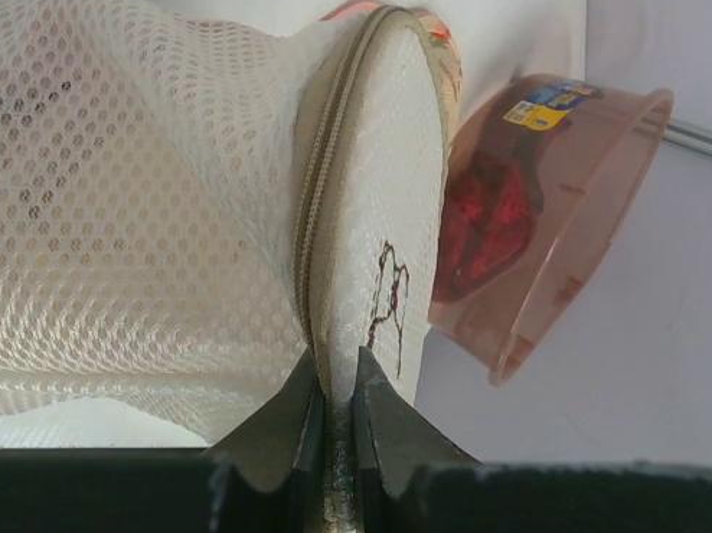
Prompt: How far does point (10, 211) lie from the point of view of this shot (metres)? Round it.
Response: 0.15 m

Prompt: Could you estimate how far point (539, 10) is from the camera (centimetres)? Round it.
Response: 60 cm

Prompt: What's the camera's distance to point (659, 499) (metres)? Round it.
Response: 0.03 m

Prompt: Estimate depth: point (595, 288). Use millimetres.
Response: 886 mm

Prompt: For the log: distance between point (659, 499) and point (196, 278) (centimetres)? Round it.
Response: 14 cm

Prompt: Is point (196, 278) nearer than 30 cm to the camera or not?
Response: yes

